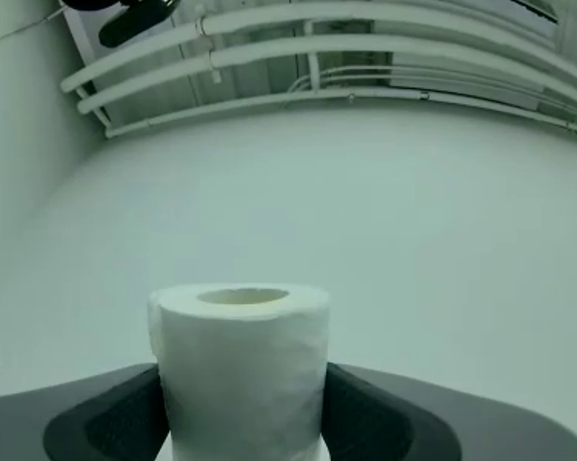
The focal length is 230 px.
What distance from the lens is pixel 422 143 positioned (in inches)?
35.17

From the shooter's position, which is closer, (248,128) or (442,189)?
(442,189)

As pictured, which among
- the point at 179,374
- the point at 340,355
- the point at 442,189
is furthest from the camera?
the point at 442,189

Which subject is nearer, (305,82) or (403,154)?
(403,154)

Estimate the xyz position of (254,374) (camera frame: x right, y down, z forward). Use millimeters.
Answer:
(-9, 42, 60)

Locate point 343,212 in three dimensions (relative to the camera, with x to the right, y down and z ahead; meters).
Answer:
(0.143, -0.046, 0.604)

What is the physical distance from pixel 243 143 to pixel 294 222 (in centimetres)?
53.5

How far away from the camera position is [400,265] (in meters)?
0.479

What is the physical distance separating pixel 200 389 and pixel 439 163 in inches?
38.04

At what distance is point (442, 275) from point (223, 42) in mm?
1510

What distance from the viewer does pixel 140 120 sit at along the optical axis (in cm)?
142.0

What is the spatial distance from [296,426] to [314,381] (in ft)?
0.060

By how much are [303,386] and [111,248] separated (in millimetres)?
704

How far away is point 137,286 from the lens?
457 millimetres

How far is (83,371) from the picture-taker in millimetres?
303

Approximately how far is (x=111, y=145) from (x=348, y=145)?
4.662ft

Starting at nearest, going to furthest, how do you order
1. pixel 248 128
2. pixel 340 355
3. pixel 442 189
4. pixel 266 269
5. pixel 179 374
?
pixel 179 374 < pixel 340 355 < pixel 266 269 < pixel 442 189 < pixel 248 128

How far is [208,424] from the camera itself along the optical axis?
5.9 centimetres

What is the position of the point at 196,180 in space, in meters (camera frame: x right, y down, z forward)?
(-0.316, -0.180, 0.764)

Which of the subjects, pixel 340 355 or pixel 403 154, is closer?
pixel 340 355

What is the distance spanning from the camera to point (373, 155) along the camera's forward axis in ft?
2.678

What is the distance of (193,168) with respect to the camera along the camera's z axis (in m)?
0.833

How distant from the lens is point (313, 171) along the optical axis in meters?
0.754
